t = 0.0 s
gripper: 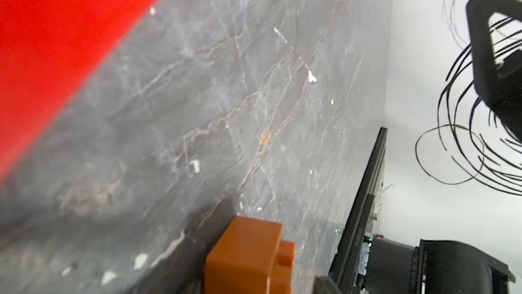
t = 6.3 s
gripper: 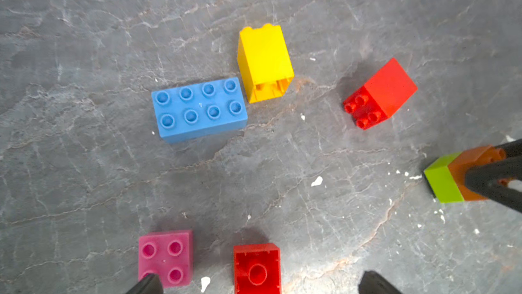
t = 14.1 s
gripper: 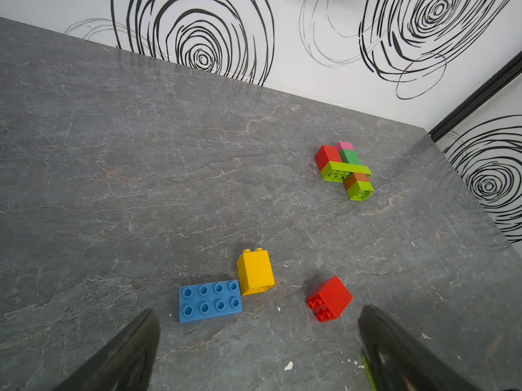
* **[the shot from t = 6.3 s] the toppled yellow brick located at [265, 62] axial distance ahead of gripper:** 11 cm
